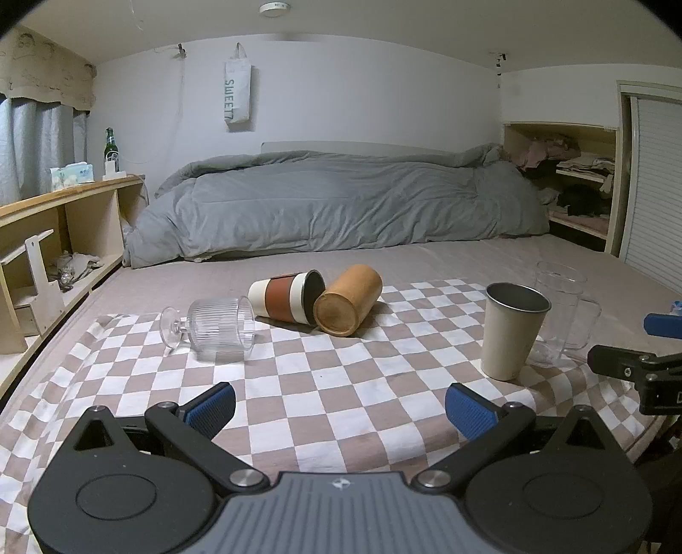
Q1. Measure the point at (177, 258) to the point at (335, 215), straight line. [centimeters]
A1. 58.2 centimeters

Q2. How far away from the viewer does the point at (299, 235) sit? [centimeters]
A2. 105.9 centimeters

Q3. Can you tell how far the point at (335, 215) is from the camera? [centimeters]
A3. 109.8 centimeters

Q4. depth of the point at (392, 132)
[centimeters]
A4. 138.1 centimeters

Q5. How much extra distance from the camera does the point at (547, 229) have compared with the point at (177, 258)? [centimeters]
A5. 33.8 centimeters

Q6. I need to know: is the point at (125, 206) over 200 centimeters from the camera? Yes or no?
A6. No

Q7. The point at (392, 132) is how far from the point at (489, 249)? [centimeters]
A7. 75.5 centimeters

